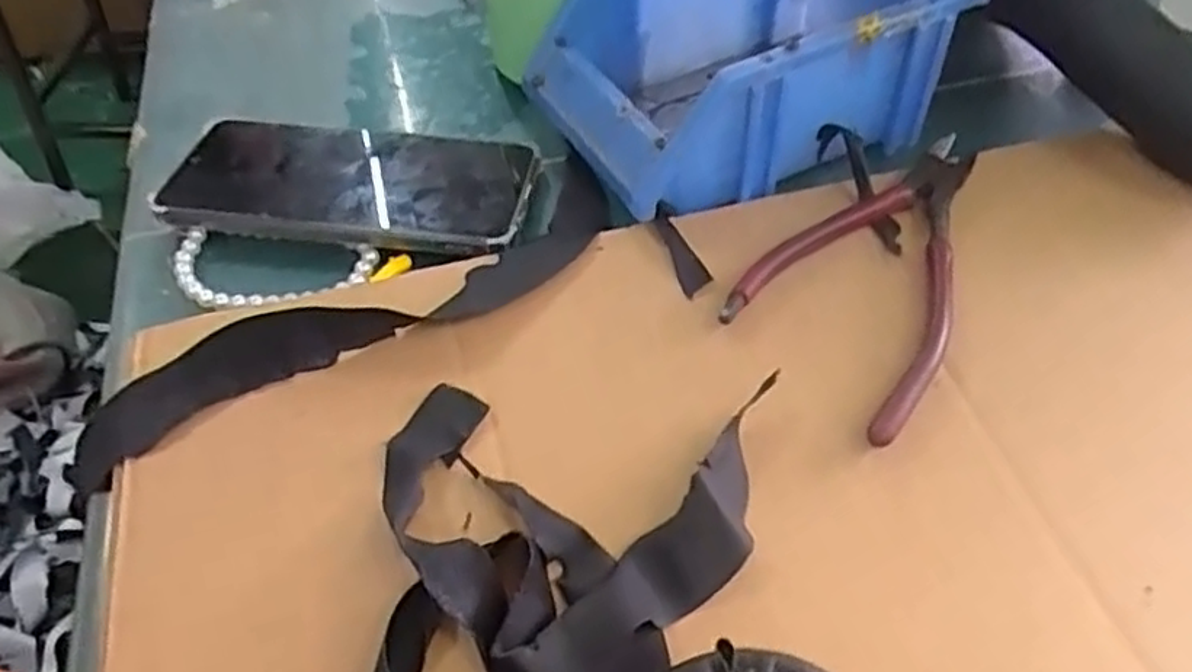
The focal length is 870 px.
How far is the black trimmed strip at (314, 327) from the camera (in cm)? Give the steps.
Edge pixels: (73, 463), (603, 194)
Actual size across the view ≈ 23.7 cm
Apparent size = sqrt((603 - 73)^2 + (463 - 194)^2) = 594 px
Distance from the camera = focal length * actual size / apparent size = 870 * 23.7 / 594 = 34.7 cm
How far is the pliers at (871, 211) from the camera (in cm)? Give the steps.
Edge pixels: (953, 136), (873, 445)
Actual size across the view ≈ 13.1 cm
Apparent size = sqrt((953 - 873)^2 + (445 - 136)^2) = 319 px
Distance from the camera = focal length * actual size / apparent size = 870 * 13.1 / 319 = 35.7 cm
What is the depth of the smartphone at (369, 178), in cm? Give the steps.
Edge pixels: (168, 178), (525, 210)
Actual size across the view ≈ 16.1 cm
Apparent size = sqrt((525 - 168)^2 + (210 - 178)^2) = 358 px
Distance from the camera = focal length * actual size / apparent size = 870 * 16.1 / 358 = 39.1 cm
